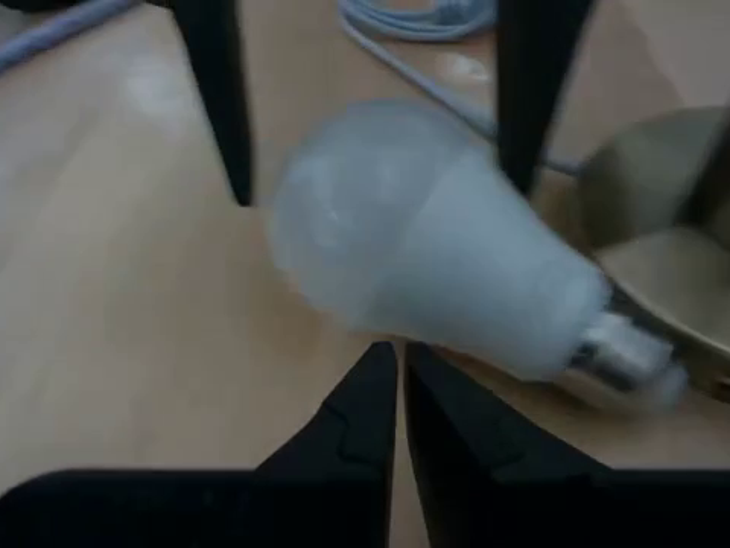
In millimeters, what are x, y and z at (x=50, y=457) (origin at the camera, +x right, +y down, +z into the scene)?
(-86, 50, 130)

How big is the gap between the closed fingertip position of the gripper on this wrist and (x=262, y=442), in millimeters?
44

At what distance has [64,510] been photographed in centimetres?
3.5

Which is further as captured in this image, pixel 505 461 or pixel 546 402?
pixel 546 402

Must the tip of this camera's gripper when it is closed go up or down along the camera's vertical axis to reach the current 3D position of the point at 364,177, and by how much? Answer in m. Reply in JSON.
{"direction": "up", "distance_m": 0.041}

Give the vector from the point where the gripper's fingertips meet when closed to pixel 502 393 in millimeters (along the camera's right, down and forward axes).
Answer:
(28, 11, 17)

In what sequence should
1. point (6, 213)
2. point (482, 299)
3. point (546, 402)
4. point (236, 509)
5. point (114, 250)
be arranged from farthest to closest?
point (6, 213), point (114, 250), point (546, 402), point (482, 299), point (236, 509)

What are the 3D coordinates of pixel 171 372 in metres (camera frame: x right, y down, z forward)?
(-0.057, 0.029, 0.143)

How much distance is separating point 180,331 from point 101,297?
3.6 cm

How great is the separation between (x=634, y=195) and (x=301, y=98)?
0.492 feet

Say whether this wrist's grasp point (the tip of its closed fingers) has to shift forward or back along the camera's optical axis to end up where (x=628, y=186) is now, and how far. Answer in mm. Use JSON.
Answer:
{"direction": "forward", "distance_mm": 26}

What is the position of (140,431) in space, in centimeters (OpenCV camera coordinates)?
(-6.1, 4.3, 13.2)

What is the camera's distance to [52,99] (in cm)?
25.8

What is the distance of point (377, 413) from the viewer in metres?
0.071

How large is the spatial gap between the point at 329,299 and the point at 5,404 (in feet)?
0.354

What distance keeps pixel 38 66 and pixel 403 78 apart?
0.224 metres

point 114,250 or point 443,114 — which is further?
point 443,114

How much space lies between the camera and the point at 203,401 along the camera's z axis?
0.136 metres

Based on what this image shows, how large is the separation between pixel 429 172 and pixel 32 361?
13.7 cm

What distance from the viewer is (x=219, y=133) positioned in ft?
0.389

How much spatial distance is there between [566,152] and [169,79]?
0.199 m

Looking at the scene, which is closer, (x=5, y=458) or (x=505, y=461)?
(x=505, y=461)

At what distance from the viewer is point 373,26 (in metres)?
0.254

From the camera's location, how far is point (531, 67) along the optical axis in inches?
4.62

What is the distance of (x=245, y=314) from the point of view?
0.153 meters

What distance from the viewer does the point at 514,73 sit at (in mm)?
119

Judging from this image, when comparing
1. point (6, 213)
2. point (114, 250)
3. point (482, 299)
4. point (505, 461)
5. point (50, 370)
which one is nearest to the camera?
point (505, 461)
